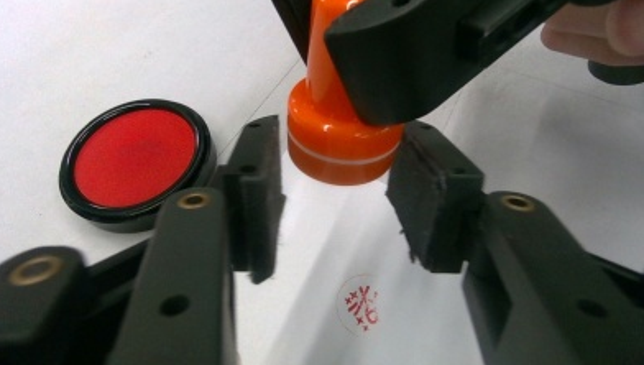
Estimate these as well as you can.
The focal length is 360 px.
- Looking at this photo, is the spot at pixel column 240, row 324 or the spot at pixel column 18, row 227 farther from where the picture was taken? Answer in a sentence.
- For the spot at pixel column 240, row 324 versus the spot at pixel column 18, row 227, the deeper object is the spot at pixel column 18, row 227.
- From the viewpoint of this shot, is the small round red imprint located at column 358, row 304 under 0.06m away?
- Nope.
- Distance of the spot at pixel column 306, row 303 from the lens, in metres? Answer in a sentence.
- The estimated depth of the spot at pixel column 306, row 303 from the camera is 0.137m.
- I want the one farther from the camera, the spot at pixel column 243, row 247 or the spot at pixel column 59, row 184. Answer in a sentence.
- When the spot at pixel column 243, row 247 and the spot at pixel column 59, row 184 are compared by camera distance, the farther is the spot at pixel column 59, row 184.
